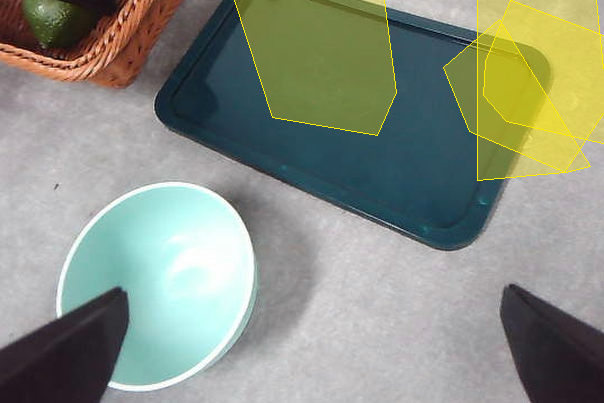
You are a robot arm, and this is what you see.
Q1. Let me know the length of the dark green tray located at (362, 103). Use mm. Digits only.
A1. 269

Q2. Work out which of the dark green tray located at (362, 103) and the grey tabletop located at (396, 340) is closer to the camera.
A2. grey tabletop

